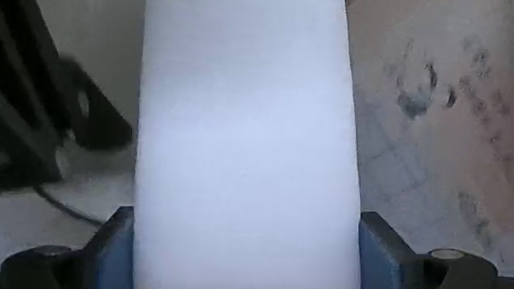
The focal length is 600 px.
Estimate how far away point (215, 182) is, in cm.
13.0
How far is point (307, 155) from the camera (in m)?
0.131
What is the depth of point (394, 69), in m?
0.252
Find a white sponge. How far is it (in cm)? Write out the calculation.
Location: (246, 131)
Edges: (139, 125), (355, 121)
Span in pixels = sqrt((355 - 139)^2 + (125 - 121)^2) = 216 px
Actual span: about 4.9 cm
Distance = focal length * actual span / span in pixels = 600 * 4.9 / 216 = 13.6 cm
